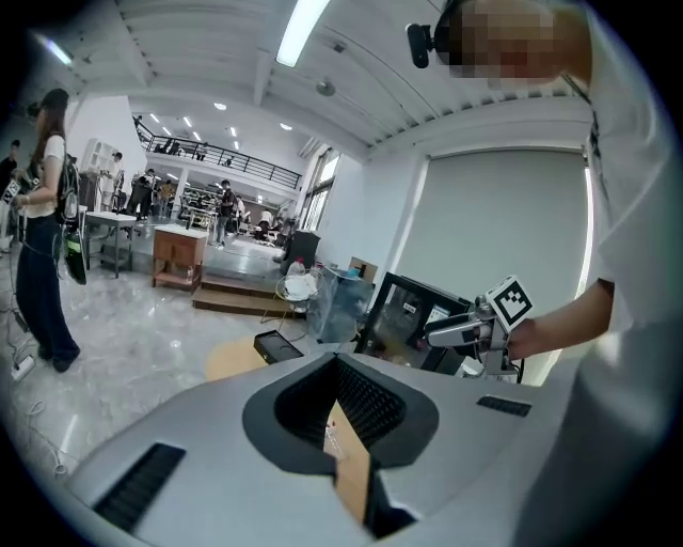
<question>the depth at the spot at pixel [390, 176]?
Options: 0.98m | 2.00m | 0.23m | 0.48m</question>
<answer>2.00m</answer>
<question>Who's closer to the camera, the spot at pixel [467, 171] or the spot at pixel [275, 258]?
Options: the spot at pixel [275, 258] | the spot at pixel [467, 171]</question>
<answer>the spot at pixel [467, 171]</answer>
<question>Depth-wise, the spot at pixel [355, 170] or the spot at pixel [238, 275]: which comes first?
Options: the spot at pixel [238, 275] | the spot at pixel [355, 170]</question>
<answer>the spot at pixel [238, 275]</answer>
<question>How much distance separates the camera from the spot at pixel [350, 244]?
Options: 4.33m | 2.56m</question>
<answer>2.56m</answer>
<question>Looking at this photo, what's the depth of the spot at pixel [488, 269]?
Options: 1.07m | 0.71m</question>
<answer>1.07m</answer>
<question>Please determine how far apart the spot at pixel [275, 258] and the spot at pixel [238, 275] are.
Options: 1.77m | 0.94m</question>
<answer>1.77m</answer>
